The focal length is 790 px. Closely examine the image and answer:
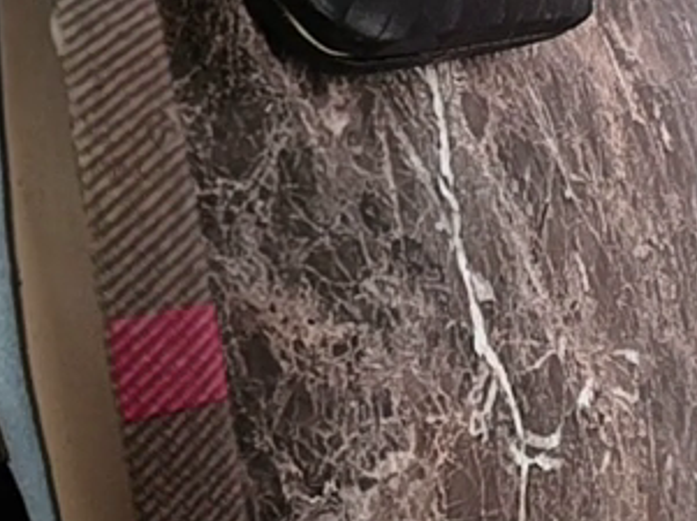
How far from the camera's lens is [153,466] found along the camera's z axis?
2.60 inches

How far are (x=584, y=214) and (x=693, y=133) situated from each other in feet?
0.527

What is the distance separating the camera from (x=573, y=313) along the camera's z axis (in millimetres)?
292

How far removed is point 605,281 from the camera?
1.029 ft

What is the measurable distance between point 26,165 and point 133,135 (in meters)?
0.038

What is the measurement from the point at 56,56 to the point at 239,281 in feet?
0.405

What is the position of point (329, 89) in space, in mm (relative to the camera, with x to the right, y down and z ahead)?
(-5, -47, 217)

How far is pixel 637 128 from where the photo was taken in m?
0.362

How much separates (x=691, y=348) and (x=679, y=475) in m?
0.063

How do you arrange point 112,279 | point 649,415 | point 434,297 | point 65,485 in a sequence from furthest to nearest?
point 649,415 → point 434,297 → point 65,485 → point 112,279

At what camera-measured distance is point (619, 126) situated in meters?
0.348

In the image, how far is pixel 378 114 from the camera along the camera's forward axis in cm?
23.0

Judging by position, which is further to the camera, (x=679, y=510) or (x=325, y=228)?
(x=679, y=510)

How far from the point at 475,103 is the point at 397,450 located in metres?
0.121

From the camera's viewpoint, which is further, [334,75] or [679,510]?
[679,510]

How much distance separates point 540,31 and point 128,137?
0.209 meters

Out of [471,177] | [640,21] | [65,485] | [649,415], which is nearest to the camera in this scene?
[65,485]

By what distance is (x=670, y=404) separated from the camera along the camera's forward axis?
1.141ft

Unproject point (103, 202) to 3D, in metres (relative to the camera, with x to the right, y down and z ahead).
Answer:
(-0.021, -0.005, 0.066)

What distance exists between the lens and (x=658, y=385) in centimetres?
34.1

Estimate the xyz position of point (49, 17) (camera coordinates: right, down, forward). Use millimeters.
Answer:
(-27, -22, 66)

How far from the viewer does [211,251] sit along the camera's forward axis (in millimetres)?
182
